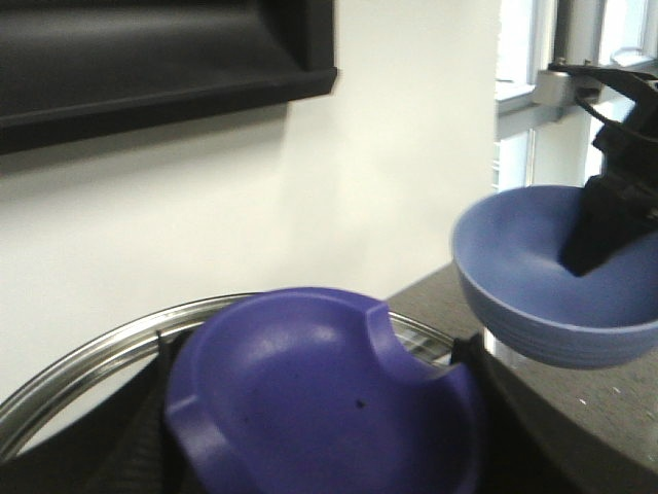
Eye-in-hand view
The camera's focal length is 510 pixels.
Seen from the camera, pixel (24, 46) lies at a depth of 12.9 inches.
Relative to the camera, pixel (549, 289) sits at a depth of 14.8 inches.
Between pixel (620, 284) and pixel (89, 314), the one lying at greater depth is pixel (89, 314).
